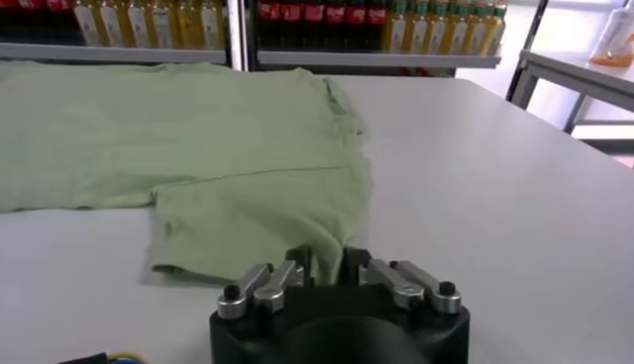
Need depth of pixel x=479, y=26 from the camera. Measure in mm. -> 1144 mm
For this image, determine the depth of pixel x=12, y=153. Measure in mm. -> 329 mm
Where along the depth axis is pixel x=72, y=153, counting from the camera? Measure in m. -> 0.336 m
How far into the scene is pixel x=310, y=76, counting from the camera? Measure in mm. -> 591 mm
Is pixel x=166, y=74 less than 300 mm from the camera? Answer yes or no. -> no
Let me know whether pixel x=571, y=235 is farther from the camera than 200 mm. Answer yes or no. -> yes
